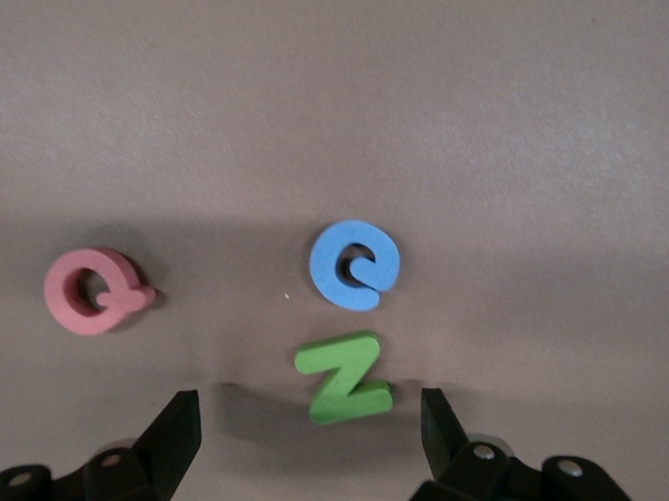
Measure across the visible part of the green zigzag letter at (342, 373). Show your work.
True span: about 3.1 cm
Edges: (333, 338), (353, 417)
Span in the image = sqrt((353 - 333)^2 + (417 - 338)^2) = 81 px
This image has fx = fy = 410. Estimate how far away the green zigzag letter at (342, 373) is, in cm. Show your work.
Depth = focal length * true span / span in the image = 410 * 3.1 / 81 = 15.7 cm
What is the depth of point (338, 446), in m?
0.160
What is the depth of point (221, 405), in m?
0.161
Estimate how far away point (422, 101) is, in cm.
14.5
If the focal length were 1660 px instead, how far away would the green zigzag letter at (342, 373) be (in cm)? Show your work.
Depth = focal length * true span / span in the image = 1660 * 3.1 / 81 = 63.5 cm
